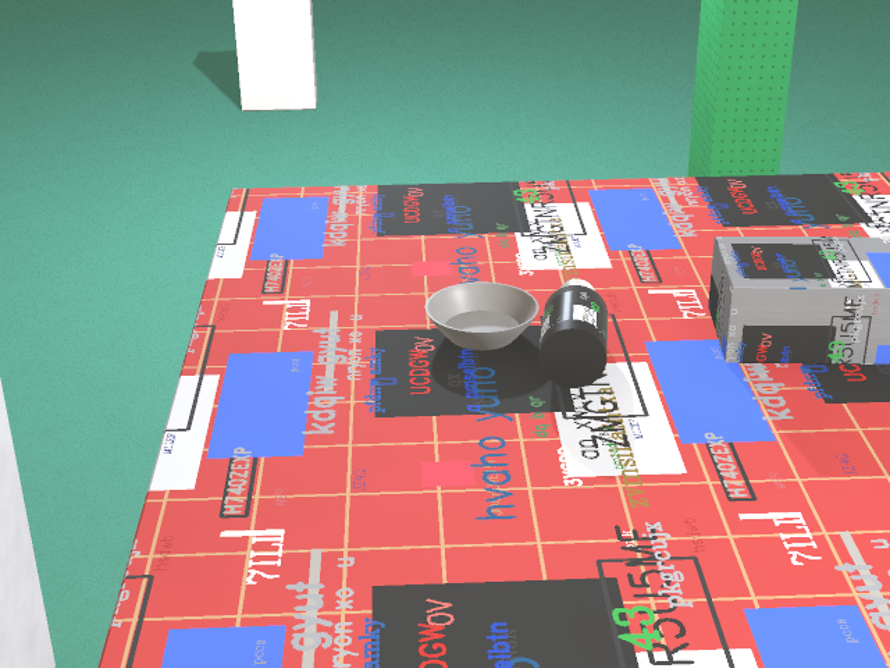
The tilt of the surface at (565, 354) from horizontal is 90 deg.
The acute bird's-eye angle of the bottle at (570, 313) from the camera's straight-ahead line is 7 deg.
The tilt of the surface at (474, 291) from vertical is 32 deg.
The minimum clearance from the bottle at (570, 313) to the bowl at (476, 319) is 0.005 m.
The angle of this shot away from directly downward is 62 deg.
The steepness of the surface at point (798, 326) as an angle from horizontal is 90 deg.
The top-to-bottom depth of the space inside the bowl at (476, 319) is 0.019 m.
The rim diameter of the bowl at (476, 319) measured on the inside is 0.087 m.
